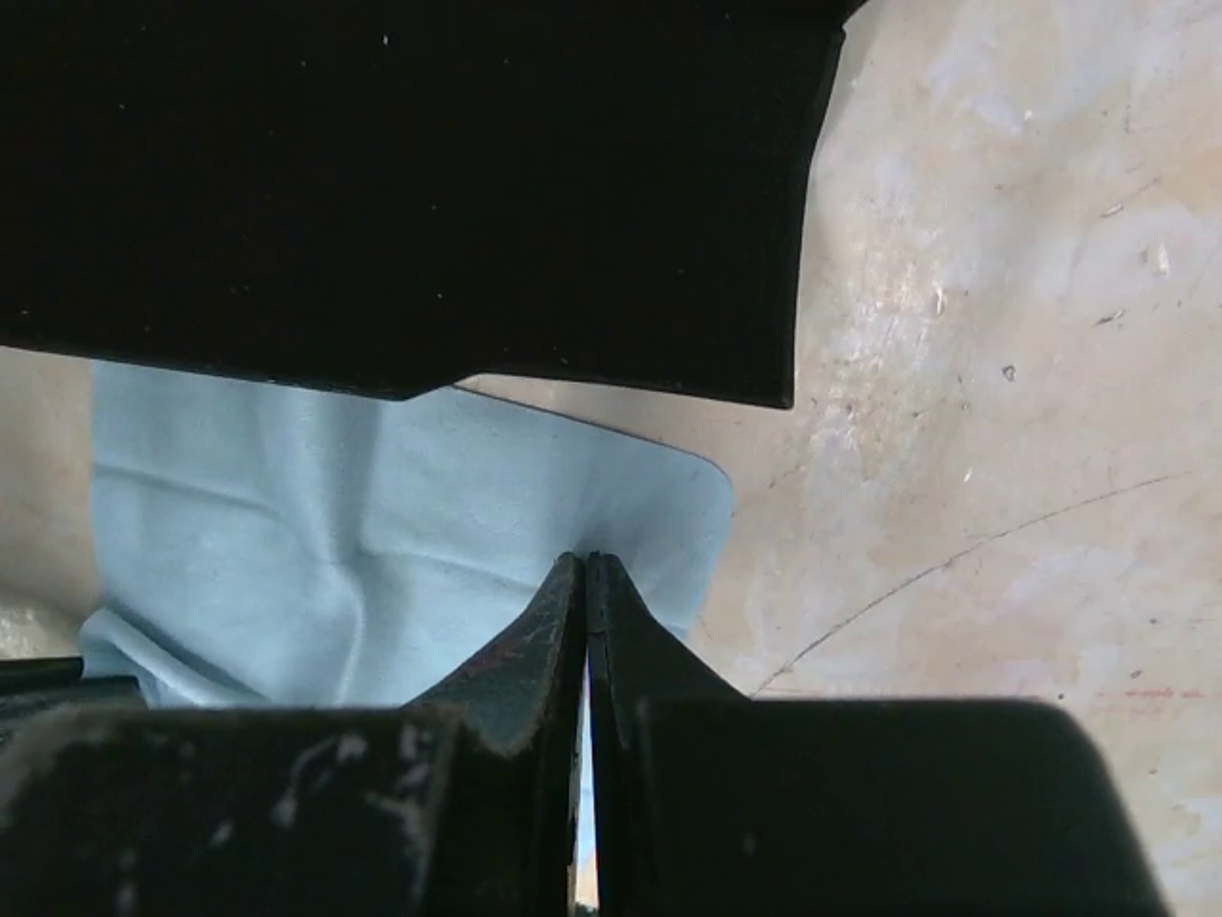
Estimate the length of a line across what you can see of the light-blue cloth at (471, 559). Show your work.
Real span ≈ 13.1 cm
Edges: (93, 531), (708, 578)
Span in the image = √((708 - 93)² + (578 - 531)²) = 617 px
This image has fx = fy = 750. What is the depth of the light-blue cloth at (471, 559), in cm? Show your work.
Depth = focal length × real span / span in the image = 750 × 13.1 / 617 = 15.9 cm
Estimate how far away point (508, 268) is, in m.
0.110
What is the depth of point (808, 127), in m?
0.114
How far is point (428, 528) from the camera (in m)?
0.150
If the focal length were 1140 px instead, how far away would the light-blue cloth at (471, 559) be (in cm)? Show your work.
Depth = focal length × real span / span in the image = 1140 × 13.1 / 617 = 24.2 cm
